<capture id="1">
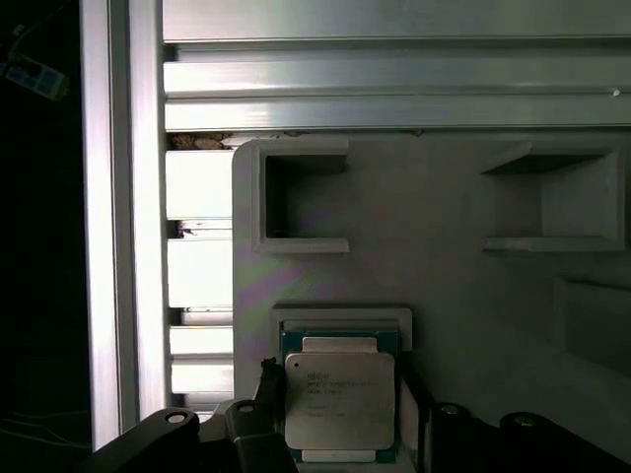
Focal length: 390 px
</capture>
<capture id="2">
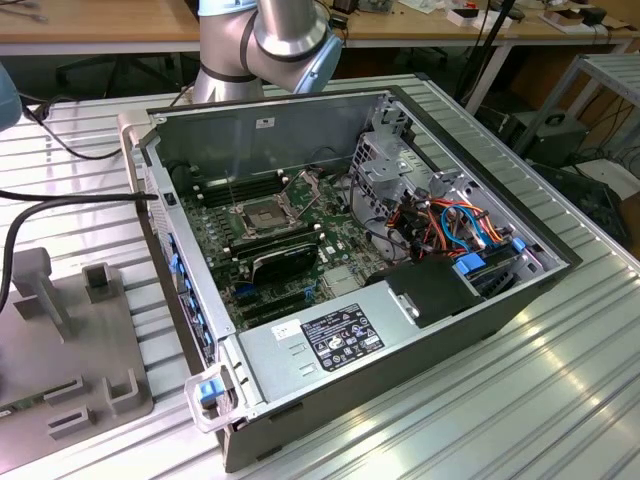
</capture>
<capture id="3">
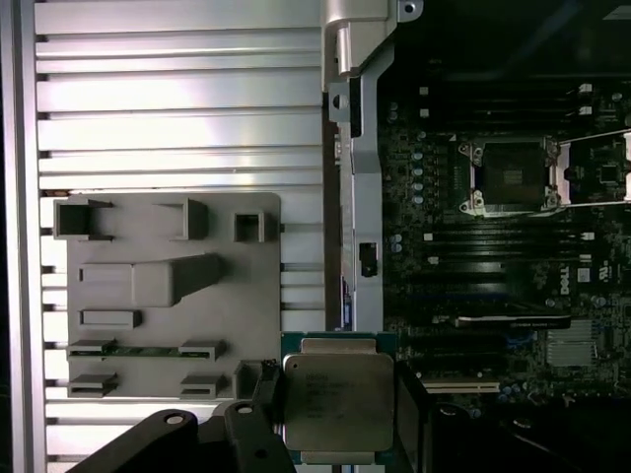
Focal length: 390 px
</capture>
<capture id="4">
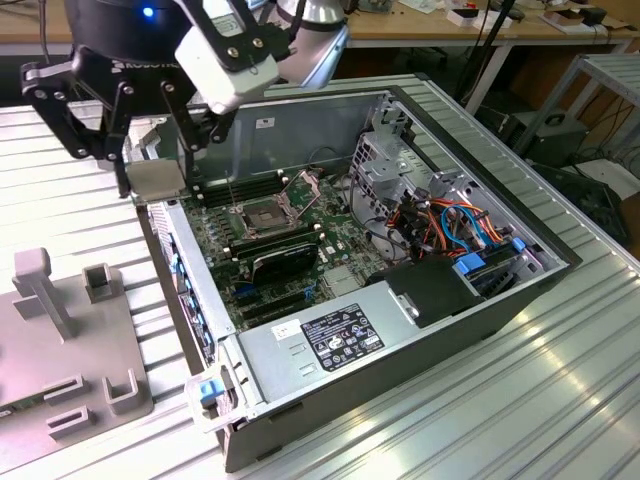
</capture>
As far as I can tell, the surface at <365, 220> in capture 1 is 17cm from the camera.
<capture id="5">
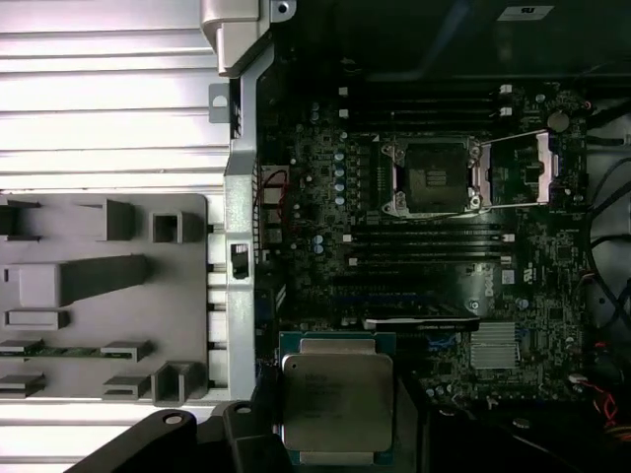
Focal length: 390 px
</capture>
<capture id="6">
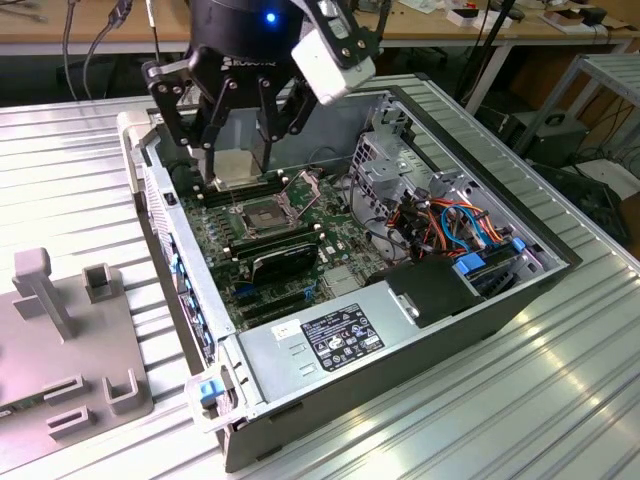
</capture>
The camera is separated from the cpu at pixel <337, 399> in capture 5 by 14cm.
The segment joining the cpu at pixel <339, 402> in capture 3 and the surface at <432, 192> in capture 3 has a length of 27cm.
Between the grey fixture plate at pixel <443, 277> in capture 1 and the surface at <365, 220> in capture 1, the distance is 4cm.
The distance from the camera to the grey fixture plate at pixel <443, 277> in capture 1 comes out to 17cm.
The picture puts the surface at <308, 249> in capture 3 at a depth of 39cm.
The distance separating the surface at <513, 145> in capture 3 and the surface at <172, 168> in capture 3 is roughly 34cm.
